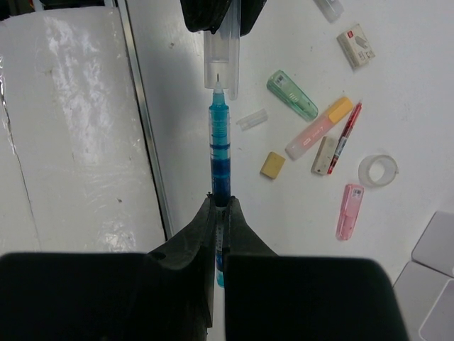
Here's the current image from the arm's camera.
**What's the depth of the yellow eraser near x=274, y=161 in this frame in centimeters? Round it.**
about 38 cm

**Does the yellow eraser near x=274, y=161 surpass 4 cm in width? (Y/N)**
N

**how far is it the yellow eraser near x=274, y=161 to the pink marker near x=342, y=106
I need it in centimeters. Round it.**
about 13 cm

